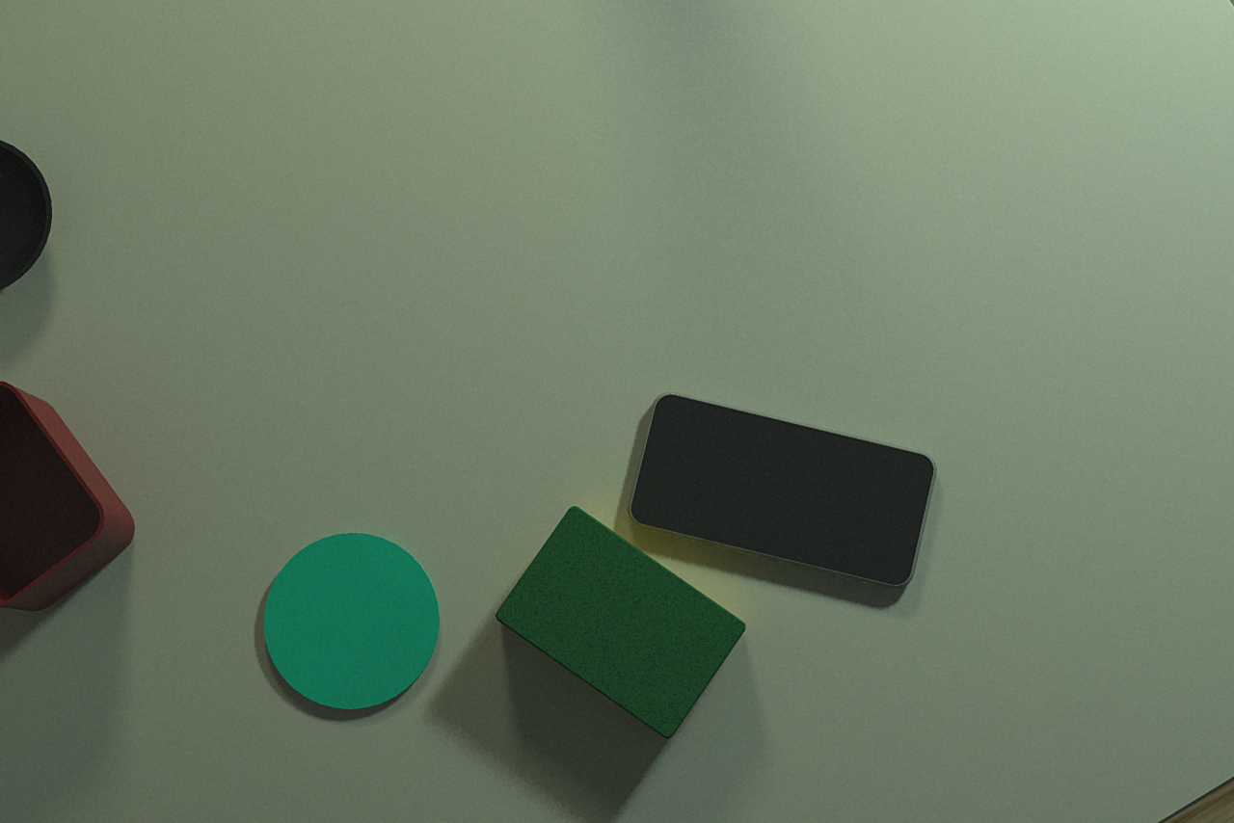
how far the coaster @ 351,621 from the sponge @ 621,622
=> Roughly 5.6 inches.
Depth of the sponge @ 621,622 from the viewer?
=> The depth is 38.5 inches.
How long would a straight line from point 384,619 to point 370,542 be?
=> Best guess: 1.6 inches.
Need depth of the coaster @ 351,621 from the camera.
=> About 39.7 inches.
Guess how far point 1,204 is from the lens.
=> 41.0 inches or so.
Where along the depth axis is point 384,619, counting from the camera?
=> 39.7 inches, roughly.
For this image, is point 370,542 less than 30 inches away from the camera?
=> Nope
